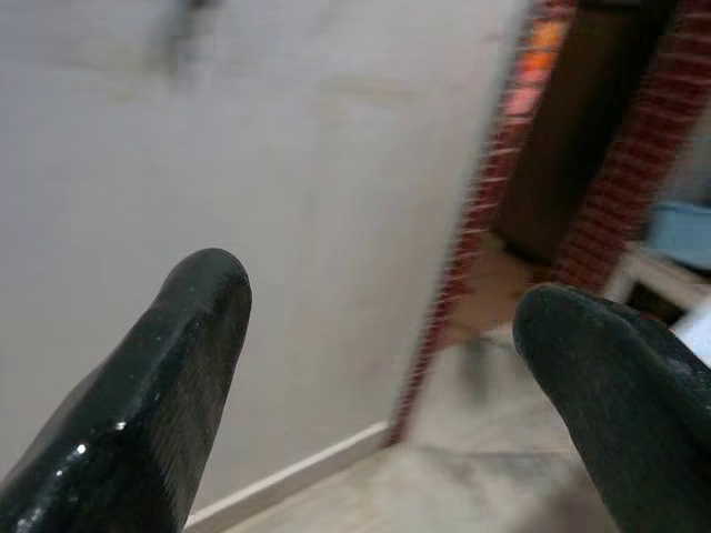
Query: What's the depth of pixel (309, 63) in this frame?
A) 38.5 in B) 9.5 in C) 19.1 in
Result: C)
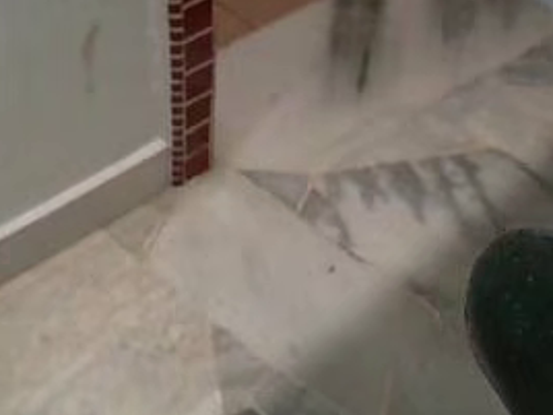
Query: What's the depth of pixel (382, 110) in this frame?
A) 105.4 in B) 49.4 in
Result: B)
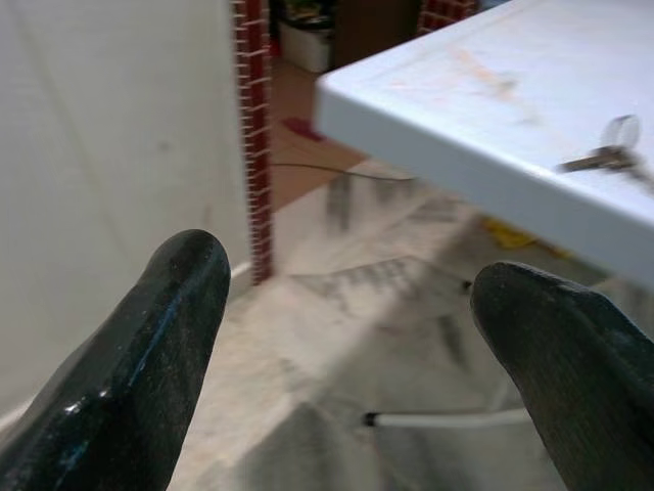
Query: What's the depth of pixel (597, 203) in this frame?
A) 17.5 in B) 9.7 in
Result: B)
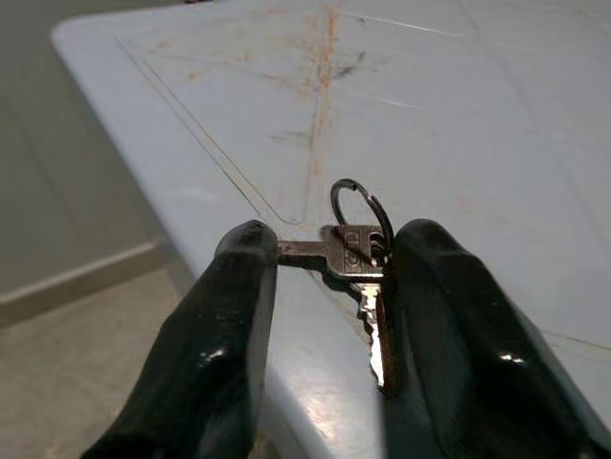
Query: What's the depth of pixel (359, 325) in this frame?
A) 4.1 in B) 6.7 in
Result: A)
